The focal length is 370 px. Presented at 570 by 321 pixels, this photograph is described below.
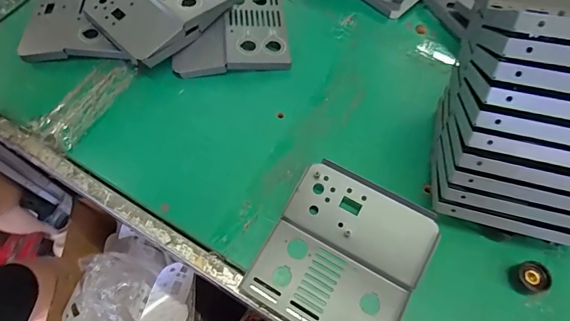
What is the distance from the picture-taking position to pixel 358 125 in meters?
0.503

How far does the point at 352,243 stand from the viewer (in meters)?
0.414

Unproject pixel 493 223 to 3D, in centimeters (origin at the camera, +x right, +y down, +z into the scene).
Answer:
(21.9, 6.6, 40.3)

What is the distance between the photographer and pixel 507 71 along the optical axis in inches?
12.57

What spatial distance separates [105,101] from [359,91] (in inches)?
14.01

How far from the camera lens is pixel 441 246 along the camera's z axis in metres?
0.442

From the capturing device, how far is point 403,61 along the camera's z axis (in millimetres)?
545

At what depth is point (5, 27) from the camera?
0.579 metres

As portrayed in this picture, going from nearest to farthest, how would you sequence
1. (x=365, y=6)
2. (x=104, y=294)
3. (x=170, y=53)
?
(x=170, y=53), (x=365, y=6), (x=104, y=294)

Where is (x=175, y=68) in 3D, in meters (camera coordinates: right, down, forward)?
(-0.155, -0.130, 0.517)

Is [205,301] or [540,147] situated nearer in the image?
[540,147]

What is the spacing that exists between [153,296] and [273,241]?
44.4cm

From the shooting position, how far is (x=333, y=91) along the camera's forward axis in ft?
1.705

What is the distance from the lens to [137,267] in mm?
763

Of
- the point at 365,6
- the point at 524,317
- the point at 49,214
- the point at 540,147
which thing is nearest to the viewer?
the point at 540,147

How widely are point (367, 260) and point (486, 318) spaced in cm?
13.2

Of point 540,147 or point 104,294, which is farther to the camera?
point 104,294

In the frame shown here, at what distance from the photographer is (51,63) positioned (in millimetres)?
527

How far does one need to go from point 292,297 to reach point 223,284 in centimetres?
7.7

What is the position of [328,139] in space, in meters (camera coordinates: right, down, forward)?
(0.057, -0.028, 0.491)

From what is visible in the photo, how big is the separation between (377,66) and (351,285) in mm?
310

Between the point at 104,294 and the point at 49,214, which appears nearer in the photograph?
the point at 104,294

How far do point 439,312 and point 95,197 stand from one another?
1.382 ft
